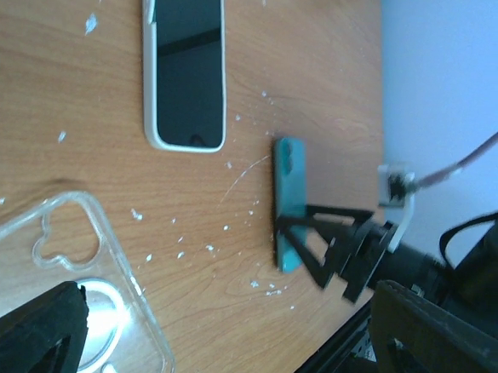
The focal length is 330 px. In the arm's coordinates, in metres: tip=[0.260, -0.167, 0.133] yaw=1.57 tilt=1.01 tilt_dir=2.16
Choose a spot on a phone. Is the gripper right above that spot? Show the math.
Phone: pixel (183, 6)
Where the gripper would land: (36, 257)
Offset right in the image ~ 0.087 m
Offset up in the image ~ 0.169 m
Image right, in the arm's axes = (cos(yaw), sin(yaw)) = (cos(1.57), sin(1.57)) = (0.001, 1.000)
Image up, in the arm's axes = (-sin(yaw), cos(yaw)) = (-1.000, 0.001)
Move = offset right * image right + offset up * image up = 0.087 * (0.001, 1.000) + 0.169 * (-1.000, 0.001) = (-0.169, 0.087) m
New position = tip + move = (0.260, -0.167) + (-0.169, 0.087) = (0.091, -0.080) m
Distance to move = sqrt((-0.169)**2 + 0.087**2) = 0.190 m
Lined up (within 0.02 m)? 0.190 >= 0.02, so no
